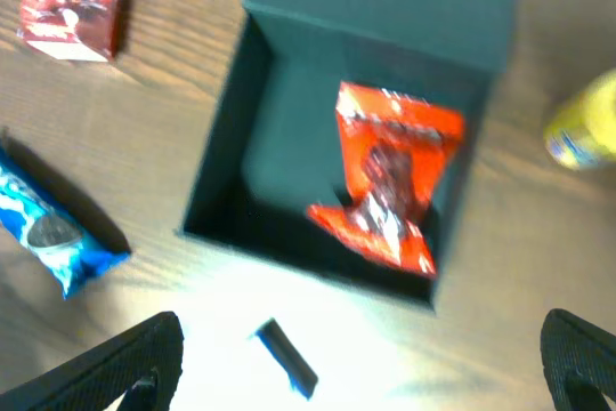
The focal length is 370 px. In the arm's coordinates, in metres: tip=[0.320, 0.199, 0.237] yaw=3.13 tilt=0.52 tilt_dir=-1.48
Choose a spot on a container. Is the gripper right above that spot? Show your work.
Container: pixel (281, 127)
Going straight down, the gripper lands at: (373, 265)
Error right in the picture ≈ -0.087 m
Error up in the picture ≈ 0.128 m
Picture right, in the arm's axes = (cos(yaw), sin(yaw)) = (cos(3.13), sin(3.13)) = (-1.000, 0.012)
Picture up, in the arm's axes = (-sin(yaw), cos(yaw)) = (-0.012, -1.000)
Move = error right * picture right + error up * picture up = -0.087 * (-1.000, 0.012) + 0.128 * (-0.012, -1.000) = (0.085, -0.129) m
Goal = tip + move = (0.320, 0.199) + (0.085, -0.129) = (0.405, 0.070) m
Distance to move = sqrt(0.085^2 + (-0.129)^2) = 0.154 m
Lined up (within 0.02 m)? 0.154 >= 0.02, so no
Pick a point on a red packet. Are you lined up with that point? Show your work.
Red packet: pixel (388, 178)
Going straight down, the gripper lands at: (373, 265)
Error right in the picture ≈ 0.012 m
Error up in the picture ≈ 0.071 m
Picture right, in the arm's axes = (cos(yaw), sin(yaw)) = (cos(3.13), sin(3.13)) = (-1.000, 0.012)
Picture up, in the arm's axes = (-sin(yaw), cos(yaw)) = (-0.012, -1.000)
Move = error right * picture right + error up * picture up = 0.012 * (-1.000, 0.012) + 0.071 * (-0.012, -1.000) = (-0.013, -0.071) m
Goal = tip + move = (0.320, 0.199) + (-0.013, -0.071) = (0.307, 0.128) m
Distance to move = sqrt((-0.013)^2 + (-0.071)^2) = 0.072 m
Lined up (within 0.02 m)? 0.072 >= 0.02, so no
